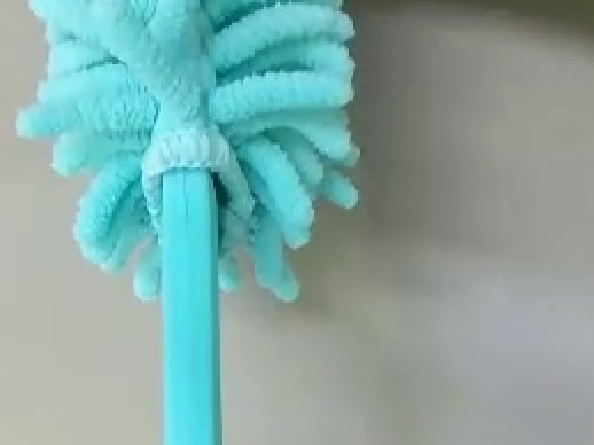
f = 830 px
Which sits closer to the camera, the spot at pixel (129, 361) or the teal fluffy duster at (196, 8), in this frame? Answer: the teal fluffy duster at (196, 8)
How far does the camera sit from the spot at pixel (175, 427)? No need to be exact. Say it as you would aloud. Answer: one hundred twenty-seven millimetres
Based on this photo, what's the distance between the spot at pixel (175, 427) and the teal fluffy duster at (196, 8)? No need to be exact. Say it as you would aloud. Answer: seventy-four millimetres
